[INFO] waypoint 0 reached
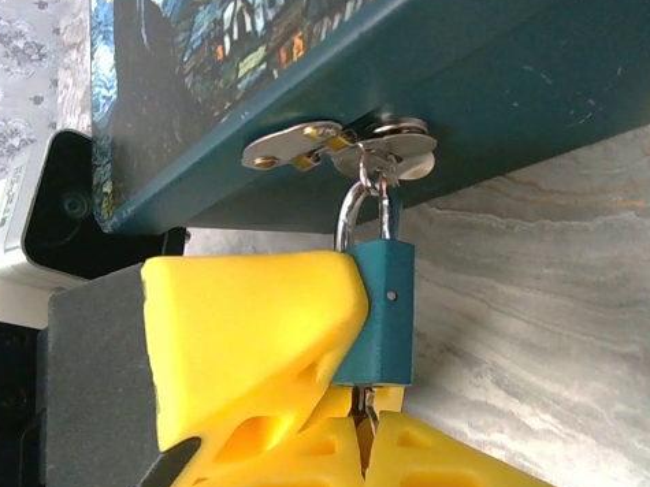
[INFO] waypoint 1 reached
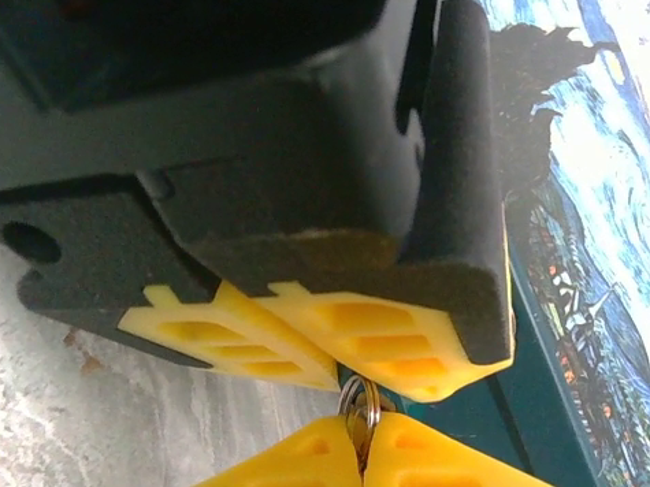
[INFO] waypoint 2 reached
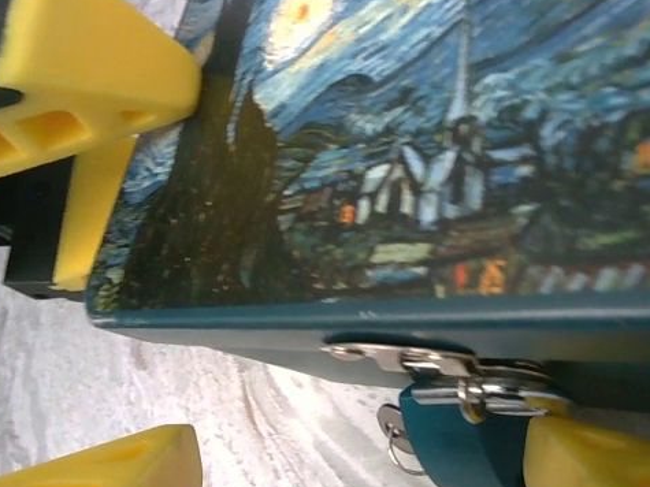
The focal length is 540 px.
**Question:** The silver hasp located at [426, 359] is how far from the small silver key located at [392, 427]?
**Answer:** 0.068 meters

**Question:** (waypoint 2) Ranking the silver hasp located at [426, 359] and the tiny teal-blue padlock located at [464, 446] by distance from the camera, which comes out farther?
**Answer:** the tiny teal-blue padlock

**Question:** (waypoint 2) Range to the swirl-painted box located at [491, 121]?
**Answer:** 0.059 meters

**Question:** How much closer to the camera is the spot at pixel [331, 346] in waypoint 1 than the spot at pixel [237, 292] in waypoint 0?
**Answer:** 0.024 meters

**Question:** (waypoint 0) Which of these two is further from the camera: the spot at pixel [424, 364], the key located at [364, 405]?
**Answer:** the spot at pixel [424, 364]

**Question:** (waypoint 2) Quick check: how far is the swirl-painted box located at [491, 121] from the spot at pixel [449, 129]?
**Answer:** 0.006 meters

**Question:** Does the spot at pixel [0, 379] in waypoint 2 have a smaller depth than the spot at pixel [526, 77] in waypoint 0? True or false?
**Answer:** false

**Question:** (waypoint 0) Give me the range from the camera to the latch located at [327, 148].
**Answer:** 0.095 meters

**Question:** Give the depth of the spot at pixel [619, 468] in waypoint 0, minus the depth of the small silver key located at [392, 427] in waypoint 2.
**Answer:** -0.030 meters

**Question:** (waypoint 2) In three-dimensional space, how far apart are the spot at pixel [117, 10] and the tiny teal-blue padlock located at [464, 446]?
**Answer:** 0.108 meters

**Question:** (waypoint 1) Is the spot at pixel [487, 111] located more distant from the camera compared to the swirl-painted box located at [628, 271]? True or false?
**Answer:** false

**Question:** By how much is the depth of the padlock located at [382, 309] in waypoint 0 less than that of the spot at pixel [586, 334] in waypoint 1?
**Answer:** 0.032 meters

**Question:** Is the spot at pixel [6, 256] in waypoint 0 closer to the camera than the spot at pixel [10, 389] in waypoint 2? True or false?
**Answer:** true

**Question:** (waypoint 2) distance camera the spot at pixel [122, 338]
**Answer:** 0.277 meters

